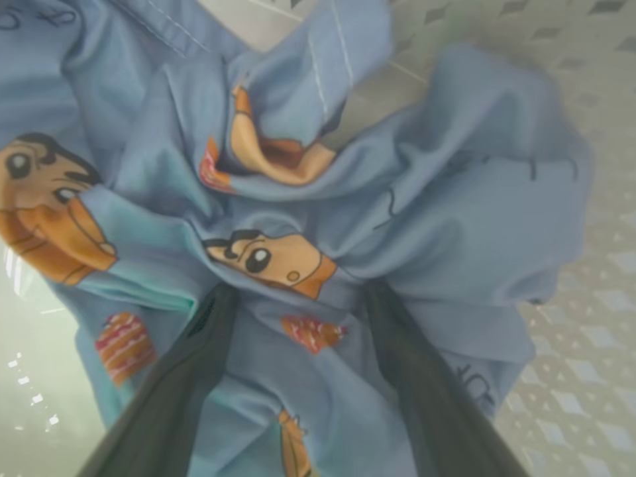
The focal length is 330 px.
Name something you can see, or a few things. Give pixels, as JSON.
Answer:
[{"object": "light blue garment", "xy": [450, 219]}]

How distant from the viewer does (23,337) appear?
145 millimetres

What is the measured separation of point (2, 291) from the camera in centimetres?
14.5

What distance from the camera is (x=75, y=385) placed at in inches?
5.66

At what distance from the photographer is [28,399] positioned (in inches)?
5.50

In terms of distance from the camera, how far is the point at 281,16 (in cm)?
11.1

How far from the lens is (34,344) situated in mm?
145

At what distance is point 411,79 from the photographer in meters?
0.11
